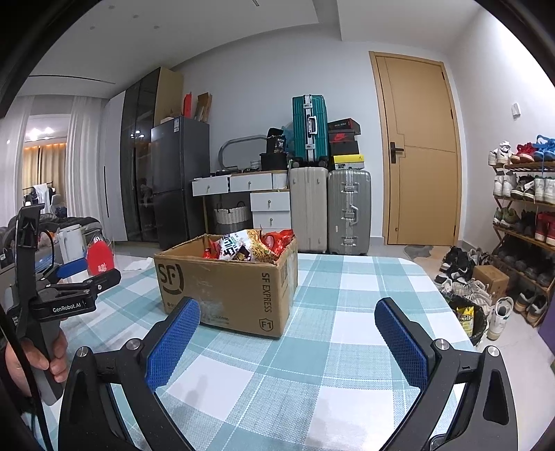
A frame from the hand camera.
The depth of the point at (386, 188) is 7 feet.
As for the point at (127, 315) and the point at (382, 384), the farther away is the point at (127, 315).
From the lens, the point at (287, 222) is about 7 feet away.
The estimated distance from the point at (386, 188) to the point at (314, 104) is 4 feet.
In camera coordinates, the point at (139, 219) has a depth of 9 feet.
